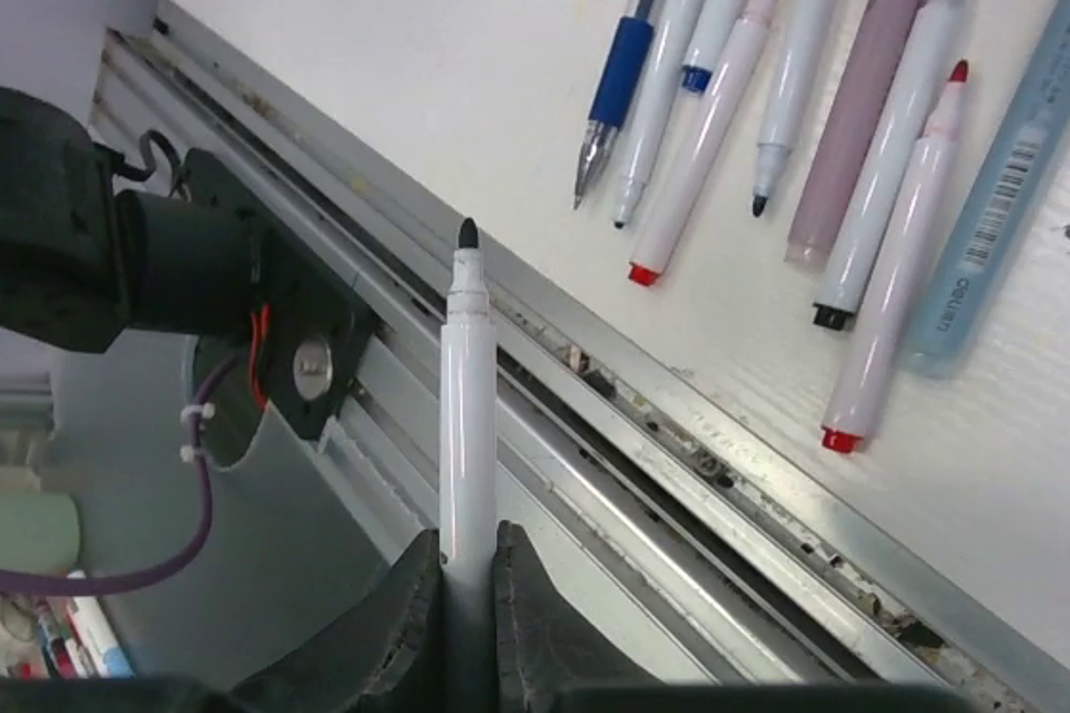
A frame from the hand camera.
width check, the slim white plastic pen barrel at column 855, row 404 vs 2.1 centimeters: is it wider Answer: No
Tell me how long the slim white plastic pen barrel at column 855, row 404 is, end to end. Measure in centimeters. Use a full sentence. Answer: The overall length of the slim white plastic pen barrel at column 855, row 404 works out to 8.7 centimeters.
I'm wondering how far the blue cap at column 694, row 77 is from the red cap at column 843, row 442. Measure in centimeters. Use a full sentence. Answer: The blue cap at column 694, row 77 lies at a distance from the red cap at column 843, row 442 of about 10.5 centimeters.
